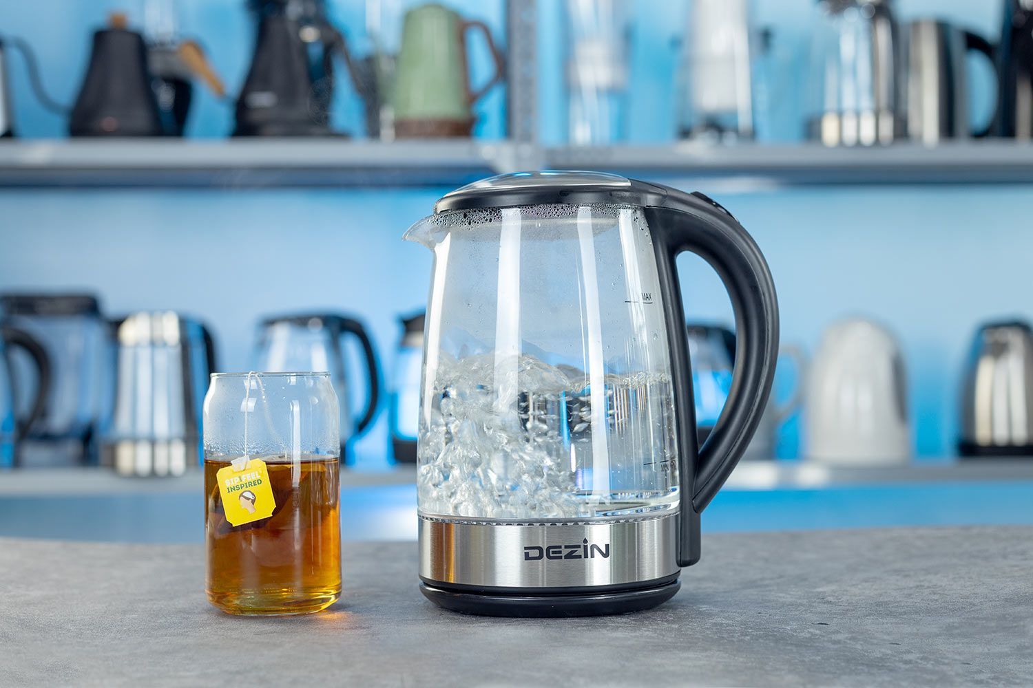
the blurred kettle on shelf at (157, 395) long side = 0.22 m.
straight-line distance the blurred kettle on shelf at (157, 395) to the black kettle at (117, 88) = 0.41 m.
